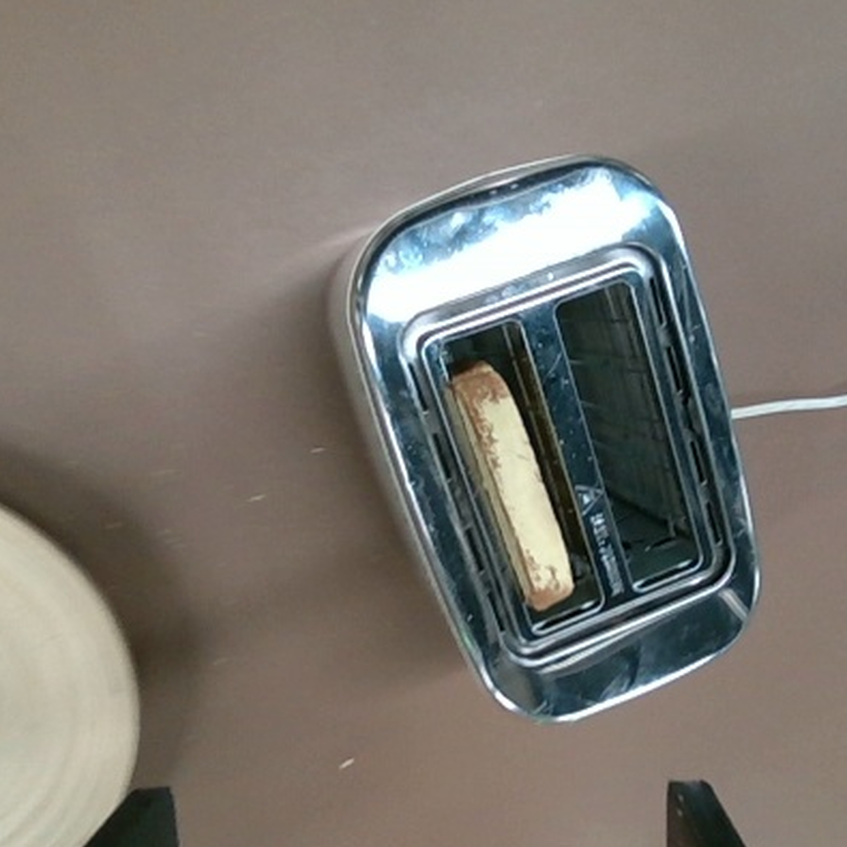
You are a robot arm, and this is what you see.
The gripper tips — how far from the bread slice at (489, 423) in mm?
Answer:
209
Please check if the fingers are aligned to the toaster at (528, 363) within 49 mm.
Answer:
No
How far away along the pointing direction is the toaster from the gripper fingertips in mm?
Answer:
205
